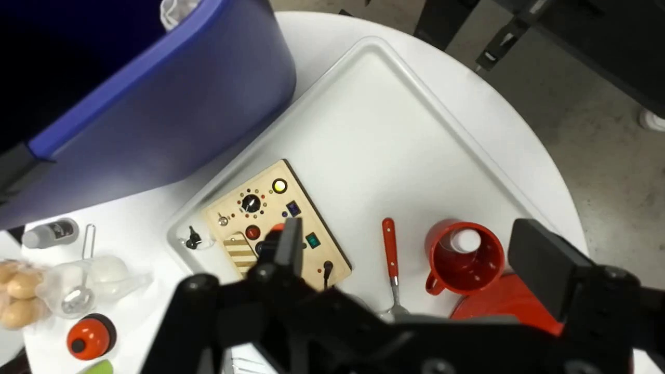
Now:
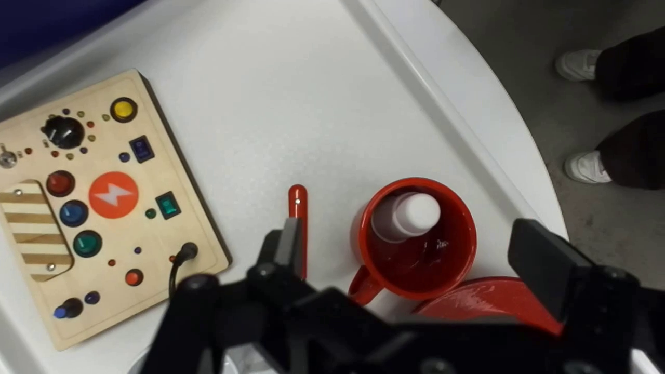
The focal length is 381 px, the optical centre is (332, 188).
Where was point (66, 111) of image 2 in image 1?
[249, 190]
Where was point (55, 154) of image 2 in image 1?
[247, 215]
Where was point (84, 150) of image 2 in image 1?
[262, 212]
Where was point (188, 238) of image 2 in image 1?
[326, 258]
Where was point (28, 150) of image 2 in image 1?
[232, 215]
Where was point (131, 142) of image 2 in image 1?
[287, 205]
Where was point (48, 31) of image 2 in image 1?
[232, 144]
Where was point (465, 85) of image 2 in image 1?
[501, 138]
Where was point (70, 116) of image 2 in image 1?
[251, 193]
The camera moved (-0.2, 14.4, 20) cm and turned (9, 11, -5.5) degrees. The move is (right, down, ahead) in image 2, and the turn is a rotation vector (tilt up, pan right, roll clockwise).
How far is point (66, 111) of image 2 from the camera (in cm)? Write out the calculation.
Same point in image 1: (249, 190)
Lens distortion: small
With the camera's turn undone = (249, 190) rotated by (-9, -11, 5.5) degrees = (164, 240)
Parallax in y = 240 - 111 = 129 px
Pixels from centre = 240 - 188 = 52 px
Depth = (focal length × move down - pixels from centre × move ahead) / parallax = (381 × 14.4 - 52 × 20) / 129 = (5486.4 - 1040) / 129 = 4446.4 / 129 = 34.5 cm
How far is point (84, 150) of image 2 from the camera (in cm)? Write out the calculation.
Same point in image 1: (262, 212)
Lens distortion: small
With the camera's turn undone = (262, 212) rotated by (-9, -11, 5.5) degrees = (175, 265)
Parallax in y = 265 - 150 = 115 px
Pixels from centre = 265 - 188 = 77 px
Depth = (focal length × move down - pixels from centre × move ahead) / parallax = (381 × 14.4 - 77 × 20) / 115 = (5486.4 - 1540) / 115 = 3946.4 / 115 = 34.3 cm
